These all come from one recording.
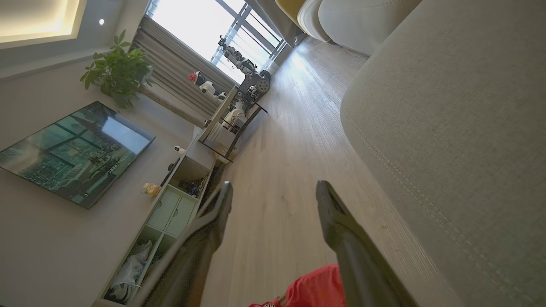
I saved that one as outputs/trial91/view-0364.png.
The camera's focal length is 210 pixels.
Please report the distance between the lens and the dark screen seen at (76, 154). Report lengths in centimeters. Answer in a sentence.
From the viewpoint of this photo, the dark screen seen at (76, 154) is 185 centimeters away.

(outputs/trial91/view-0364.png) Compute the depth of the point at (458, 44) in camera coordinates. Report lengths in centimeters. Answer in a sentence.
The camera sees the point at (458, 44) at a depth of 23 centimeters.

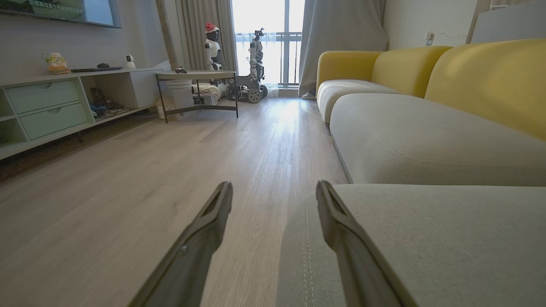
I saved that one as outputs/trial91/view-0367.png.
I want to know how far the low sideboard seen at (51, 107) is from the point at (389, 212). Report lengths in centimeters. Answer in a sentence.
The direct distance between the low sideboard seen at (51, 107) and the point at (389, 212) works out to 186 centimeters.

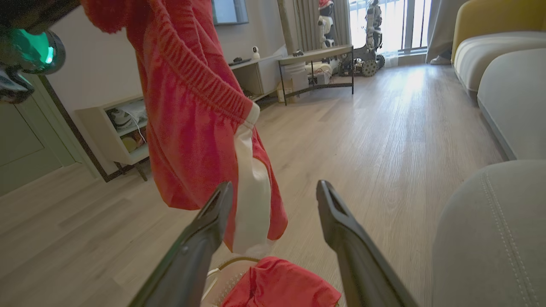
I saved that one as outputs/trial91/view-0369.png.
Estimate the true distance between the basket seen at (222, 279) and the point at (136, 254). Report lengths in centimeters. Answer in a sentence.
The Euclidean distance from the basket seen at (222, 279) to the point at (136, 254) measures 51 centimeters.

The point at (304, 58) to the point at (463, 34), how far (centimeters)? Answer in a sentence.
The vector from the point at (304, 58) to the point at (463, 34) has a length of 165 centimeters.

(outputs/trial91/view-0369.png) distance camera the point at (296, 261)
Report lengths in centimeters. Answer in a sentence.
In camera coordinates, the point at (296, 261) has a depth of 64 centimeters.

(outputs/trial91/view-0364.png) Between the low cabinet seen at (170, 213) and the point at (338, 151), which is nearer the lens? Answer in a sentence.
Out of the point at (338, 151) and the low cabinet seen at (170, 213), closest to the camera is the point at (338, 151).

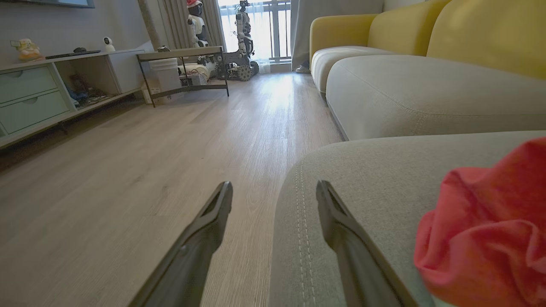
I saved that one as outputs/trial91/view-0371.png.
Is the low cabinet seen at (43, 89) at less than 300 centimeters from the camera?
yep

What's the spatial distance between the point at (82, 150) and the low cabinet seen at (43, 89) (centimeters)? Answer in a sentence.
A straight line from the point at (82, 150) to the low cabinet seen at (43, 89) would be 46 centimeters long.

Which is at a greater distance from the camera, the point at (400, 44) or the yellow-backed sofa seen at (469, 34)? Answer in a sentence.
Ranking the point at (400, 44) and the yellow-backed sofa seen at (469, 34) by depth, the farther comes out as the point at (400, 44).

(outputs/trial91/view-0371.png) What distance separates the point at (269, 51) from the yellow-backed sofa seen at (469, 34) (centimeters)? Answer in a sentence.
Between the point at (269, 51) and the yellow-backed sofa seen at (469, 34), the distance is 306 centimeters.

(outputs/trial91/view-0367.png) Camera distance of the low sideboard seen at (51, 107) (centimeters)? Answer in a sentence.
The camera depth at the low sideboard seen at (51, 107) is 127 centimeters.

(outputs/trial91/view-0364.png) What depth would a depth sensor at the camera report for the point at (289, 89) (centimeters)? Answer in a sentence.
From where the picture was taken, the point at (289, 89) is about 218 centimeters away.

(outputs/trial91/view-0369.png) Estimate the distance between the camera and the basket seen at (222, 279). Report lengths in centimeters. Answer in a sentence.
From where the picture was taken, the basket seen at (222, 279) is about 50 centimeters away.

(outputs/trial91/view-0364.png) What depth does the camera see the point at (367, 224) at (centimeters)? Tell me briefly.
The camera depth at the point at (367, 224) is 62 centimeters.

